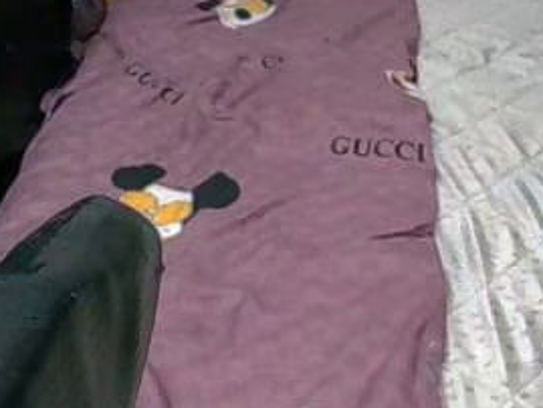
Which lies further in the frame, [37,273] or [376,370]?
[376,370]

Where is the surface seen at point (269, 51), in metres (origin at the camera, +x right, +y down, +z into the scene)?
(-0.001, -0.194, 1.058)

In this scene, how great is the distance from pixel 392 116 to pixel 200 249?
0.28 meters

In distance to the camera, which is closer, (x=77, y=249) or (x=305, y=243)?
(x=77, y=249)

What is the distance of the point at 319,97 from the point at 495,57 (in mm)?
274

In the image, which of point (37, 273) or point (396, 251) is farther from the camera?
point (396, 251)

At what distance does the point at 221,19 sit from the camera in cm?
114.6

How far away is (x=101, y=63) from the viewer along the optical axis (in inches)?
41.95

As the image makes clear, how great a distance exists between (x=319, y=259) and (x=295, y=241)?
3.6cm

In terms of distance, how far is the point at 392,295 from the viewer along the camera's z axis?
669mm

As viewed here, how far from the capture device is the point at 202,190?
82.7cm

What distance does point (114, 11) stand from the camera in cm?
122.4

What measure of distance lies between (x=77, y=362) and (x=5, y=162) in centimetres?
115.5

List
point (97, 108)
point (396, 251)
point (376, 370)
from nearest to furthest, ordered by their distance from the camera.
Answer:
point (376, 370)
point (396, 251)
point (97, 108)

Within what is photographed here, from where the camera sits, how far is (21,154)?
1.18m

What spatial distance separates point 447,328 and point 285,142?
311 millimetres

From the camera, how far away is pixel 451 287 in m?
0.70

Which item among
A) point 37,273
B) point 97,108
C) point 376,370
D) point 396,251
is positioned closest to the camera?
point 37,273

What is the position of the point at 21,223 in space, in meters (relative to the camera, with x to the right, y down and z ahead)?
(-0.237, 0.019, 0.818)

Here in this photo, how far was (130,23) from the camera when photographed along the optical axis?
1158mm

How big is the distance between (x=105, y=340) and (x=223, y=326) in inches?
22.98

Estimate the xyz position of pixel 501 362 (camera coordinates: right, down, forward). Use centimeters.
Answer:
(17.7, 12.2, 62.0)

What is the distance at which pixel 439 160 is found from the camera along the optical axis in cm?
86.4
